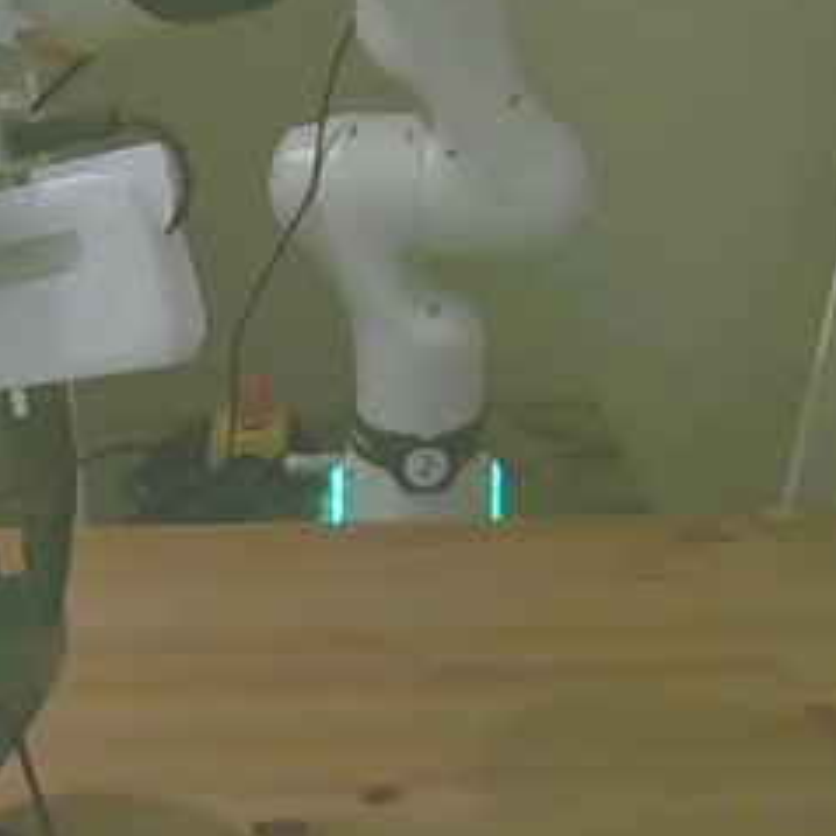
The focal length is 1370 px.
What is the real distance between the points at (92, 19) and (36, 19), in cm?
2.5
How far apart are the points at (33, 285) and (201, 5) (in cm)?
12.5
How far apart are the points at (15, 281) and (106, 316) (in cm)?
4.0
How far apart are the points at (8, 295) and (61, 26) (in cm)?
12.4
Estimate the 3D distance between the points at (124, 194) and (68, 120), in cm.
4.1
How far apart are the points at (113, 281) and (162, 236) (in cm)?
2.5
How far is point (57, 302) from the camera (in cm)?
51.7
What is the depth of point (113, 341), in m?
0.513
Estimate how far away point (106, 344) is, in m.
0.514
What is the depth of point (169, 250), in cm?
51.0
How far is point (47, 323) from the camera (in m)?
0.521
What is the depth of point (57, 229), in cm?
51.1
